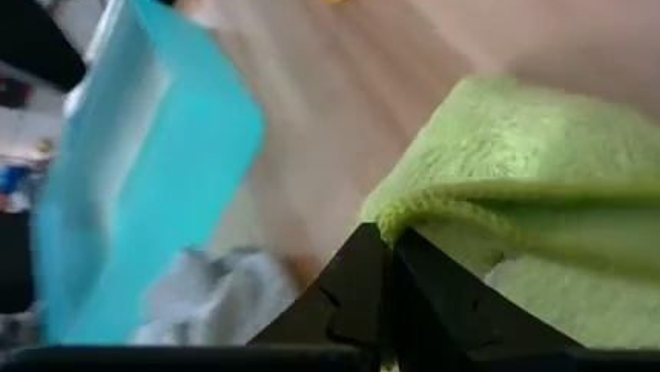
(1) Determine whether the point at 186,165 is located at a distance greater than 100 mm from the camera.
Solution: Yes
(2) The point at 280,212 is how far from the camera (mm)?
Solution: 318 mm or so.
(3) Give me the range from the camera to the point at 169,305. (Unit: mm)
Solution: It's roughly 291 mm from the lens.
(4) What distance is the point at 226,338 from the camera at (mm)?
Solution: Close to 261 mm.
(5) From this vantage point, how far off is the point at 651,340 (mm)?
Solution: Looks like 139 mm.
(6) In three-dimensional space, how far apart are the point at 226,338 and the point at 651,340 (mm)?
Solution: About 192 mm apart.
